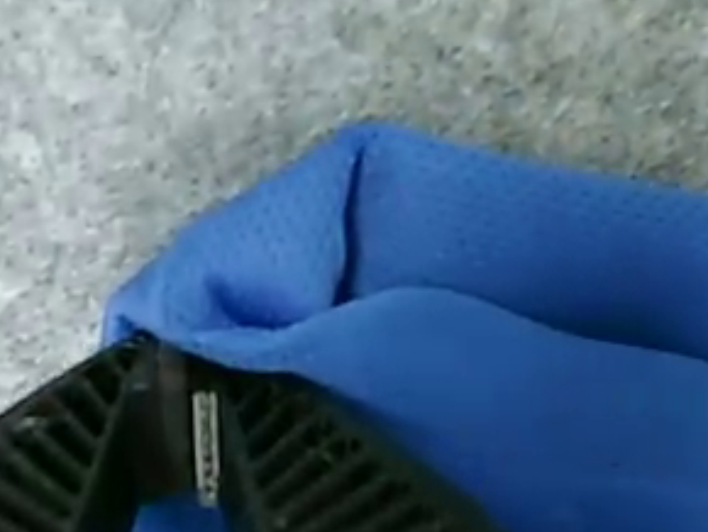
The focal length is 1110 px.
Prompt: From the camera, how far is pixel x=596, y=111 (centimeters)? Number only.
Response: 11.5

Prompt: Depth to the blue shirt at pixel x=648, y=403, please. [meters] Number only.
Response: 0.132

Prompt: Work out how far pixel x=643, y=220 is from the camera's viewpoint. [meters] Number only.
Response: 0.120

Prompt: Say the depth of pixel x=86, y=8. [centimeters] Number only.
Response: 10.5

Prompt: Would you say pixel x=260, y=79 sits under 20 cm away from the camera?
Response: Yep

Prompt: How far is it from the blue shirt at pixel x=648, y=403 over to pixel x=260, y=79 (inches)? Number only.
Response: 2.3

